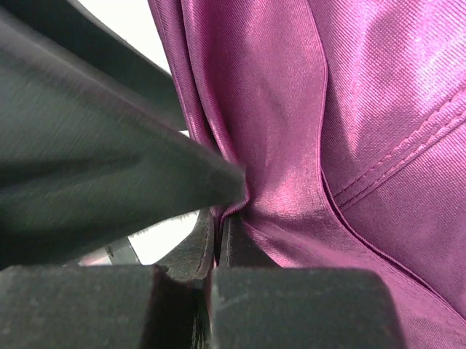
The left/right gap between the gripper fingers and the cloth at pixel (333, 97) measures 38 millimetres to the right.
